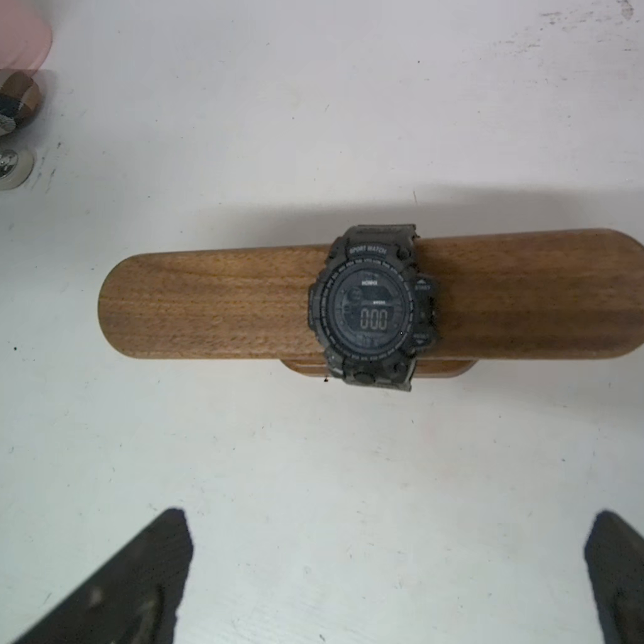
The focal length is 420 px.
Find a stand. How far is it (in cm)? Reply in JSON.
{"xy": [230, 300], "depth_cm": 19.8}
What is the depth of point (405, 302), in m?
0.163
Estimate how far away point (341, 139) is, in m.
0.317
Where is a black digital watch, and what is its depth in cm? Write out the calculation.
Location: (378, 308)
Opposite edges: (307, 309), (435, 306)
Span in pixels = sqrt((435 - 307)**2 + (309 - 306)**2) = 128 px
True span ~ 5.1 cm
Depth = focal length * true span / span in pixels = 420 * 5.1 / 128 = 16.7 cm
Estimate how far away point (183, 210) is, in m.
0.328
